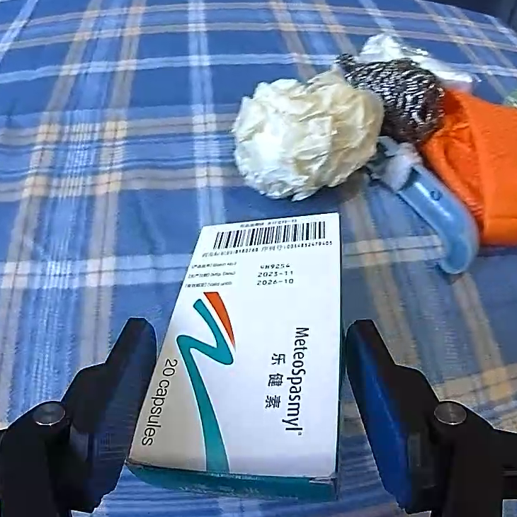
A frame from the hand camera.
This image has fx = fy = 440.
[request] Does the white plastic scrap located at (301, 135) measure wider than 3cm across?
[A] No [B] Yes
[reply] B
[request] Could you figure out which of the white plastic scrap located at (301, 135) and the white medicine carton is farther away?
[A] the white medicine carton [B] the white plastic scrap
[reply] B
